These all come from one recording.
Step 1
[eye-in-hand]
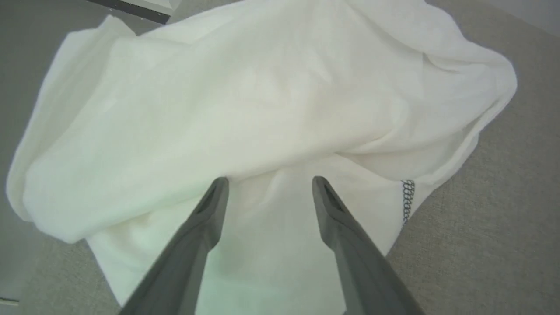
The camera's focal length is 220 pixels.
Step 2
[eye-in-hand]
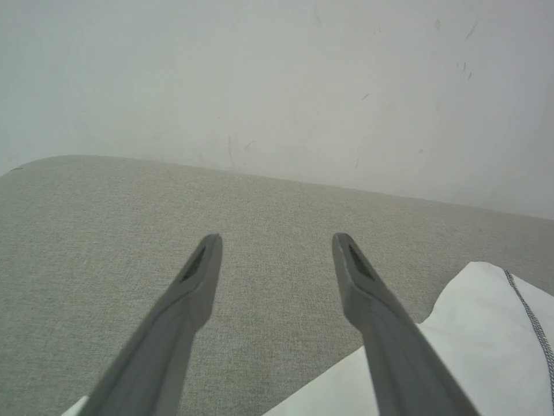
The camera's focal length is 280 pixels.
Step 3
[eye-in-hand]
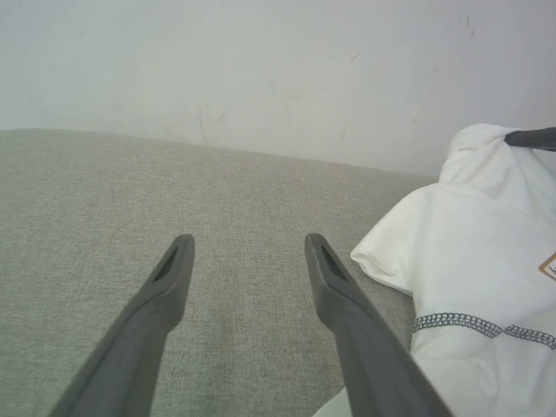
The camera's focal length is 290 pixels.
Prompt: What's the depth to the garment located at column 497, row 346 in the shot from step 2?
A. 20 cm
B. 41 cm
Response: A

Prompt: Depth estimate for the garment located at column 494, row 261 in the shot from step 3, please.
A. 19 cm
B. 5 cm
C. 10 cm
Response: A

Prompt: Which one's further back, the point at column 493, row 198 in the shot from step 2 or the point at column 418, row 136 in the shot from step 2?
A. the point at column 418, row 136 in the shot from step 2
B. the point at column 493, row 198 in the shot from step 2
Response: B

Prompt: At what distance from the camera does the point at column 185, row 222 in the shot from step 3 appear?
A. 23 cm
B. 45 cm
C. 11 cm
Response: A

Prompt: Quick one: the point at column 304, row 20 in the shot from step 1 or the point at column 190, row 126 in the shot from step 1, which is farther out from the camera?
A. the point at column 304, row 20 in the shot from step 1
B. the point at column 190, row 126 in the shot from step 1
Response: A

